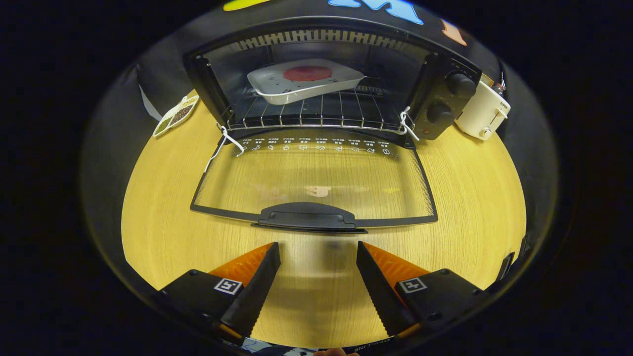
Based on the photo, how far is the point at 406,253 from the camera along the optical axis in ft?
0.46

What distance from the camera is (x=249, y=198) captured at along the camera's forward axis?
0.18 m

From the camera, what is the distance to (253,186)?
18.5 centimetres

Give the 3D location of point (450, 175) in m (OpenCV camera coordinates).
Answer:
(0.209, -0.009, 0.192)

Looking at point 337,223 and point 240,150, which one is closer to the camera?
point 337,223

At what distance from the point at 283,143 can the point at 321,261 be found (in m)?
0.18

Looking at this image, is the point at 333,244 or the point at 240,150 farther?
the point at 240,150

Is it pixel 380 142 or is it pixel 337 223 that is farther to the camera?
pixel 380 142

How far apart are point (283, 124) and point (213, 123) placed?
19.5 centimetres

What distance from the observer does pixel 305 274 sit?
0.442ft

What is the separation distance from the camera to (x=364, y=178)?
0.622 ft

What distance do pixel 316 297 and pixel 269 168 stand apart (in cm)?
18.4

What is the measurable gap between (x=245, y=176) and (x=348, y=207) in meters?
0.14

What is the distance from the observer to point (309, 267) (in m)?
0.14

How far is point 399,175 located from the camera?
19.2 cm

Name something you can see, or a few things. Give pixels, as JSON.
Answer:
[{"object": "white tray", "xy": [296, 86]}, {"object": "wooden tabletop", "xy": [148, 222]}, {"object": "wire rack", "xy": [316, 116]}, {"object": "black toaster oven", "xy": [440, 94]}, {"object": "white toaster", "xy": [482, 116]}]

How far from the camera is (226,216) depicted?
15.2 centimetres

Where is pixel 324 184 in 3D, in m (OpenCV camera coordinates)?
(0.004, 0.005, 0.186)
